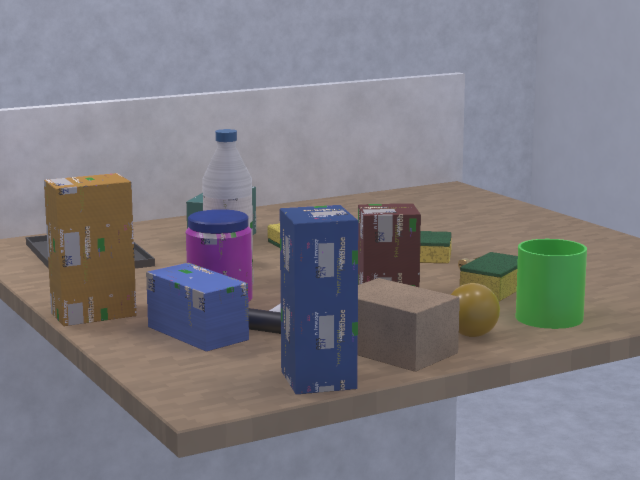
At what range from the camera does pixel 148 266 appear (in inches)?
76.85

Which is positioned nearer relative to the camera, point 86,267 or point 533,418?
point 86,267

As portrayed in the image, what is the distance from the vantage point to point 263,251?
2037 mm

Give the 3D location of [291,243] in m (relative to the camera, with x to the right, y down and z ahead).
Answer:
(-0.031, 0.004, 1.420)

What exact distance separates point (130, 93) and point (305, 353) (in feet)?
12.77

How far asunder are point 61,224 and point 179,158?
60.7cm

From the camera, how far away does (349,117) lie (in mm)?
2388

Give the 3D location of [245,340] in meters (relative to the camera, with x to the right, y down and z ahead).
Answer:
(-0.092, 0.124, 1.624)

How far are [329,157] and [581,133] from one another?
3505 millimetres

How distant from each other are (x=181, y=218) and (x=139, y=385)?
0.80 meters

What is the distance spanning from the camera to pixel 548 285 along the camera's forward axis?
1656 mm

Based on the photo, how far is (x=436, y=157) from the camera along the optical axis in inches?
98.54

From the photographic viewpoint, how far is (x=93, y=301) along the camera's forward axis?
169.2 centimetres

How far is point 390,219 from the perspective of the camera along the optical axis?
1.75m

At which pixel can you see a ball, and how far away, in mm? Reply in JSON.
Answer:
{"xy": [476, 309], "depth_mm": 1602}

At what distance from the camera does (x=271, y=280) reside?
188.3 cm

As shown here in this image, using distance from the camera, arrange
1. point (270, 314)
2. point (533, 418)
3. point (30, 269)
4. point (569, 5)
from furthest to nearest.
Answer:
point (569, 5)
point (533, 418)
point (30, 269)
point (270, 314)

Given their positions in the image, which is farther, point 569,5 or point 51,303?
point 569,5
